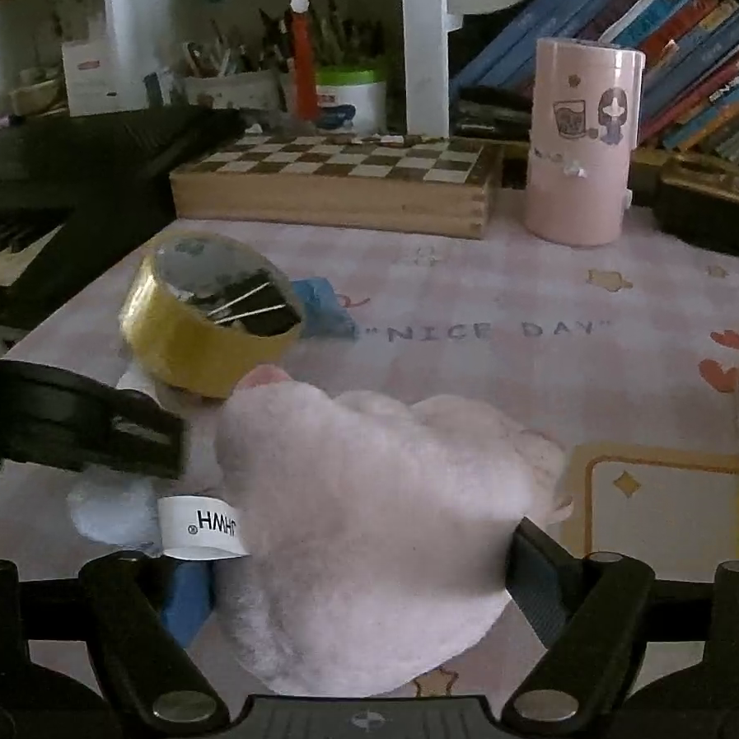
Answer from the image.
(1) In this photo, which way should my eyes move to go from the pink plush toy to the tape roll, right or left?
Solution: Left
(2) To grab the tape roll from the side while staying clear of the pink plush toy, approach from its left or right side, camera's view?
Solution: Left
(3) Suppose the image is a map with north at the bottom. Is the pink plush toy north of the tape roll?
Solution: Yes
